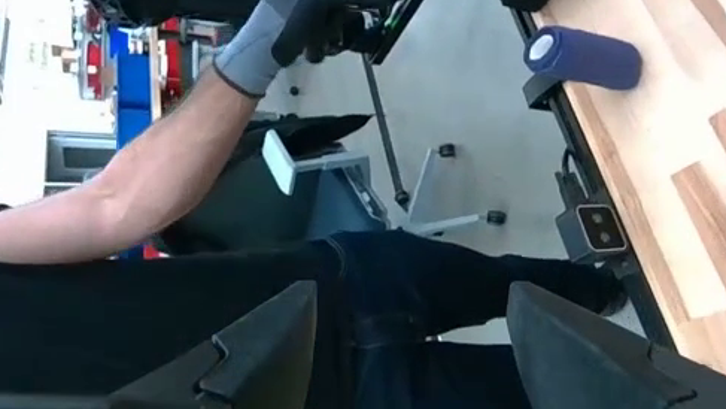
Please compare point column 532, row 296 and point column 286, row 123 and say which is nearer to the camera.
=> point column 532, row 296
Report the depth value at point column 374, row 82.
=> 255.2 cm
What is the true 3D distance from point column 532, row 296 to point column 549, row 17?
=> 49.3 cm
What distance separates point column 665, row 229 from the camera?
=> 39.3 cm
Can you tell me whether point column 216, row 405 or point column 549, row 17 is closer to the camera?
=> point column 216, row 405
Check whether the distance from the camera to point column 486, row 126 is below 400 cm.
=> yes
